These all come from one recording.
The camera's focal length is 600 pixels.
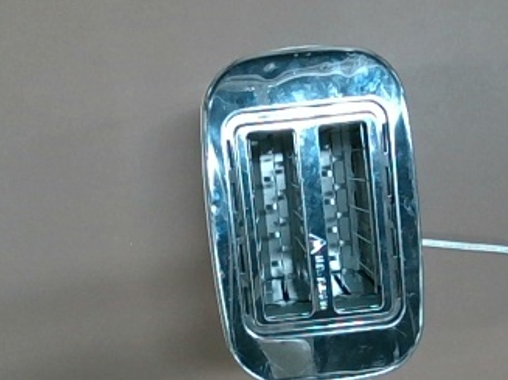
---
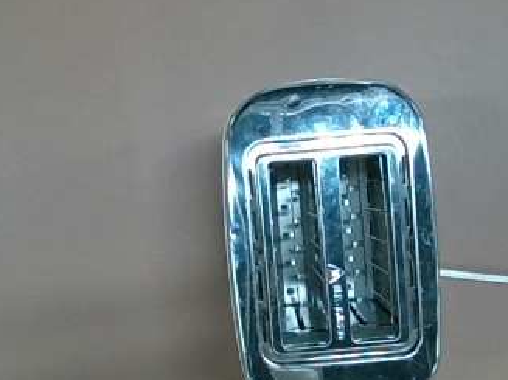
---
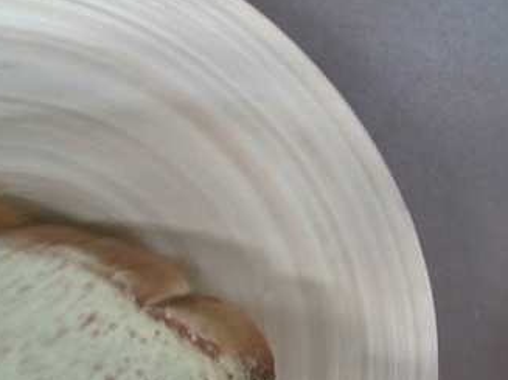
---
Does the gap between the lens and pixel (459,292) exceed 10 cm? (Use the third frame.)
yes
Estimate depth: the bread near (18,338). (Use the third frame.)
18 cm
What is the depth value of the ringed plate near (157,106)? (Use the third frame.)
19 cm
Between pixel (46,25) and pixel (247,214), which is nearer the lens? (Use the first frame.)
pixel (247,214)
